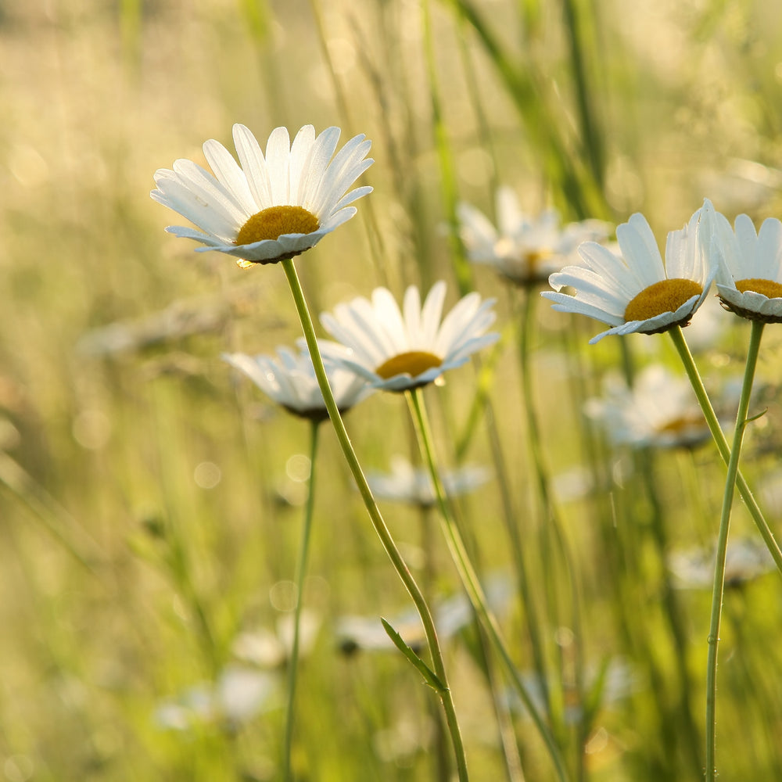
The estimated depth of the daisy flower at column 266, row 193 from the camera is 266 millimeters.
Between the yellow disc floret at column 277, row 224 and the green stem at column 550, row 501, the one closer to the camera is the yellow disc floret.
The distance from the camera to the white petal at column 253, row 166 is 265 millimeters.
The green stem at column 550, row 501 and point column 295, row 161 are 142 millimeters apart.
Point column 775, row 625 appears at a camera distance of 444 millimeters.
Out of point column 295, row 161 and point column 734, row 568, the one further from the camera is point column 734, row 568.
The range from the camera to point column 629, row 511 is 454 millimeters.
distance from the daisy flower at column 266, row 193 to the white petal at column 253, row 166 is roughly 6 millimeters
